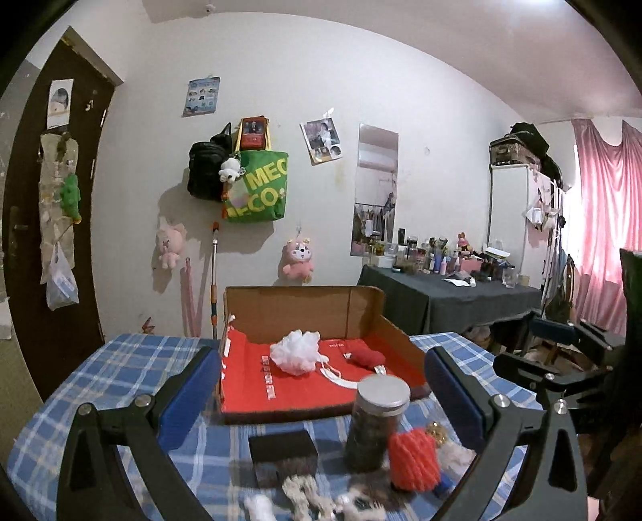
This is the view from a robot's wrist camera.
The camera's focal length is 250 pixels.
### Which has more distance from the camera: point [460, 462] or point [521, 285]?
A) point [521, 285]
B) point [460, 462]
A) point [521, 285]

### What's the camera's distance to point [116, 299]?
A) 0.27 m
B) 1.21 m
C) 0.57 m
B) 1.21 m

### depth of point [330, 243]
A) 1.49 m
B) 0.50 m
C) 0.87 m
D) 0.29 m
A) 1.49 m

